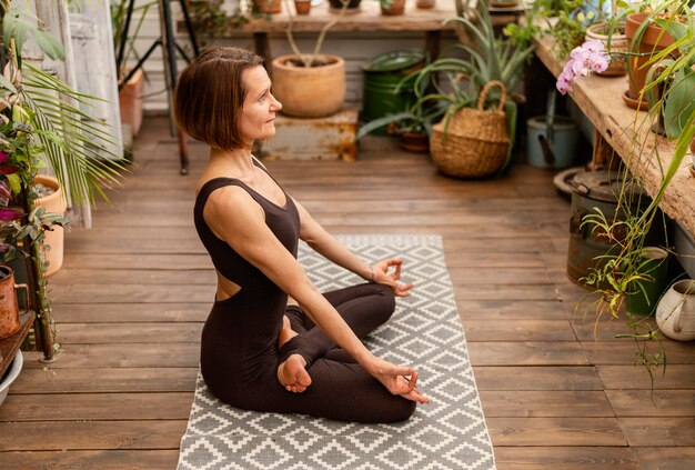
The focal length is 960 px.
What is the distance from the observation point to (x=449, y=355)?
3.02 m

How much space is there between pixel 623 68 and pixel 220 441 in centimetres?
213

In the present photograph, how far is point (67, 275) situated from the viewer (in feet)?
11.7

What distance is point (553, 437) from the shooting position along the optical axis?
2.60 meters

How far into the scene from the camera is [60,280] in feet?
11.6

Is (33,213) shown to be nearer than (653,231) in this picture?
Yes

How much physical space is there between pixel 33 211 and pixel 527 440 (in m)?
1.51

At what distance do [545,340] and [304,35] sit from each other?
277 cm

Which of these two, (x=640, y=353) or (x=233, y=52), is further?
(x=640, y=353)

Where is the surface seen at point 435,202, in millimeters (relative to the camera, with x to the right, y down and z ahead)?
(392, -143, 4277)

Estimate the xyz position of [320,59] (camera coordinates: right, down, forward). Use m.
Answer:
(-0.14, -0.91, 4.97)

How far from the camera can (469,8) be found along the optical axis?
4.77 metres

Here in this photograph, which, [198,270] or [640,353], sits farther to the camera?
[198,270]

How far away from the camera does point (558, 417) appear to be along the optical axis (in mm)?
2693

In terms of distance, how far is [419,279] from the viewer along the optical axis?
3535 millimetres

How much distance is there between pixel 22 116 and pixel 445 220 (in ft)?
6.34

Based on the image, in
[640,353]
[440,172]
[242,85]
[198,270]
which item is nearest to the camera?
[242,85]

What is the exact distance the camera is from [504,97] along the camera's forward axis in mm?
4375

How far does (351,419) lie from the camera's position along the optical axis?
2627 mm

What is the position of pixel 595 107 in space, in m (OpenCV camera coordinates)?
(0.86, -0.44, 3.33)

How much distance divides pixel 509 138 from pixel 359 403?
2.15m

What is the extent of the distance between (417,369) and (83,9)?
2.31 metres

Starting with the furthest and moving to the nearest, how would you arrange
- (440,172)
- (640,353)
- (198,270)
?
(440,172), (198,270), (640,353)
